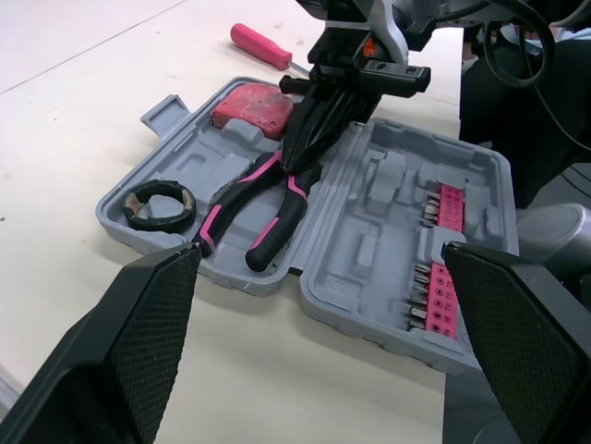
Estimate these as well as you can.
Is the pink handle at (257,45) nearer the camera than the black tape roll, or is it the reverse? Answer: the black tape roll
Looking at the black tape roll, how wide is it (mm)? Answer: 44 millimeters
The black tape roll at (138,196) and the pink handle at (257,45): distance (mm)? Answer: 266 millimeters
